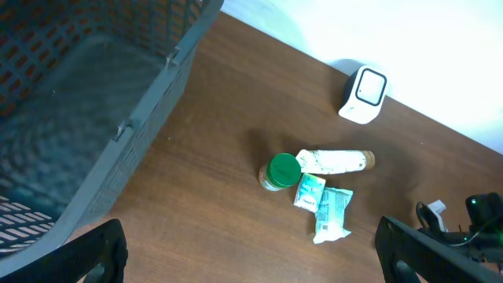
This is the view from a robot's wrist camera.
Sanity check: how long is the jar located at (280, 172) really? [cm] 9.1 cm
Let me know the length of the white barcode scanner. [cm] 14.2 cm
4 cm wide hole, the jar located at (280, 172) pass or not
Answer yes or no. No
